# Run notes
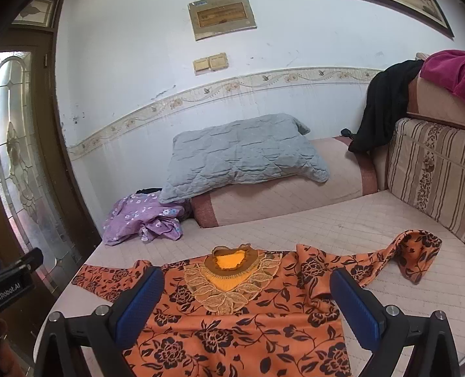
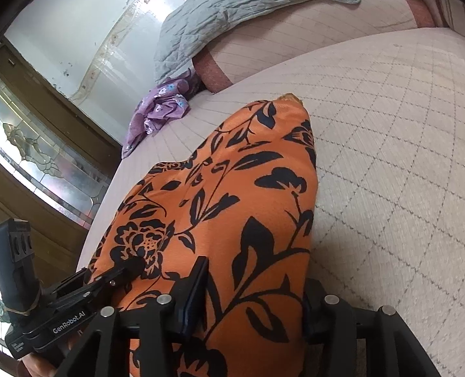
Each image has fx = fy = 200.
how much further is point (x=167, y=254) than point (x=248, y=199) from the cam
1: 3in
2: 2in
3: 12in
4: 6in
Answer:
2: 2in
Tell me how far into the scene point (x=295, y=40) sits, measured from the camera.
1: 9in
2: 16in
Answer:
2: 16in
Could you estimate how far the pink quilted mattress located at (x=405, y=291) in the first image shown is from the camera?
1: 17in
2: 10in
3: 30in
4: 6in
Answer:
2: 10in
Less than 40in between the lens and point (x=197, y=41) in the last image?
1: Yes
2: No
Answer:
1: Yes
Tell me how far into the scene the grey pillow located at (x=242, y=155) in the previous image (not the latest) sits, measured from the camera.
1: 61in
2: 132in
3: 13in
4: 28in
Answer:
4: 28in
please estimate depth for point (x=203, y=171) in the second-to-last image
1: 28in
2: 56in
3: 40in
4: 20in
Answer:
1: 28in
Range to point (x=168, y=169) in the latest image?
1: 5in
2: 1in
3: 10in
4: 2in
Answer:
3: 10in
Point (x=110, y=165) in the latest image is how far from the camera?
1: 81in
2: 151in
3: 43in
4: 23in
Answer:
3: 43in
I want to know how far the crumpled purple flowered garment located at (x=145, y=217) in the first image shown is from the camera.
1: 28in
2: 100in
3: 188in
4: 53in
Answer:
1: 28in
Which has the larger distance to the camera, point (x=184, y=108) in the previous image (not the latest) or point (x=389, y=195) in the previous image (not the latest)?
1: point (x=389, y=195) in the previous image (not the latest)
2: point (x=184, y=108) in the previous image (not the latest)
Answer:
2: point (x=184, y=108) in the previous image (not the latest)
